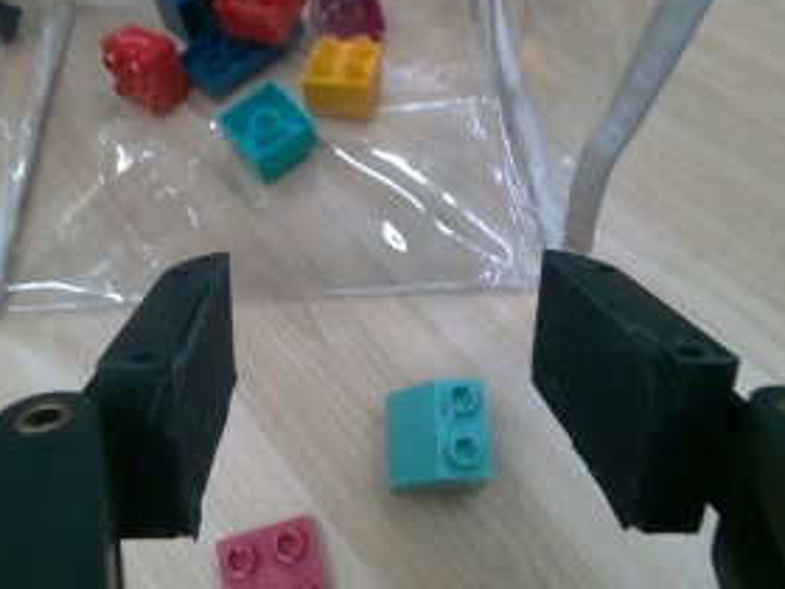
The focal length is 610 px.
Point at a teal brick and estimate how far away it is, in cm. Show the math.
Location: (438, 433)
Opposite edges: (440, 380), (440, 486)
Size in the image = 486 - 380 = 106 px
True size ≈ 3.2 cm
Distance from the camera = focal length * true size / size in the image = 610 * 3.2 / 106 = 18.4 cm
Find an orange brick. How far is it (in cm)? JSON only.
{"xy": [343, 74], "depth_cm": 27.5}
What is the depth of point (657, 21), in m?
0.129
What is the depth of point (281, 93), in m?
0.270
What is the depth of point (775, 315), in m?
0.228
